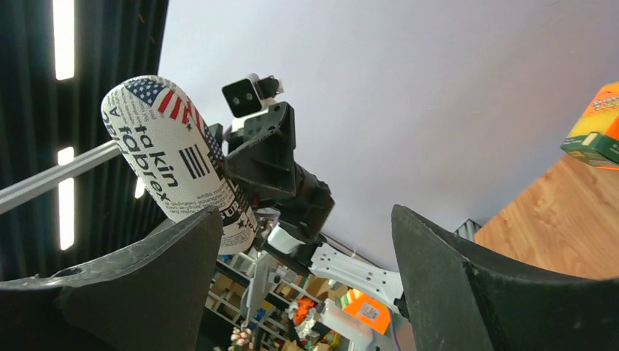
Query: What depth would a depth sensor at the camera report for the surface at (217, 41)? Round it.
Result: 0.79 meters
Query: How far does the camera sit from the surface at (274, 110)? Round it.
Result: 0.32 meters
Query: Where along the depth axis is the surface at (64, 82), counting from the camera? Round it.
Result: 1.88 meters
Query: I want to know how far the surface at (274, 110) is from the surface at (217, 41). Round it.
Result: 0.58 meters
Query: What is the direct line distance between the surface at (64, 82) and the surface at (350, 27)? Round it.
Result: 1.99 meters
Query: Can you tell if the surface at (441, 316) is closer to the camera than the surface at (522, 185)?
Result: yes
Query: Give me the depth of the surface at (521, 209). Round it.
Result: 0.64 meters
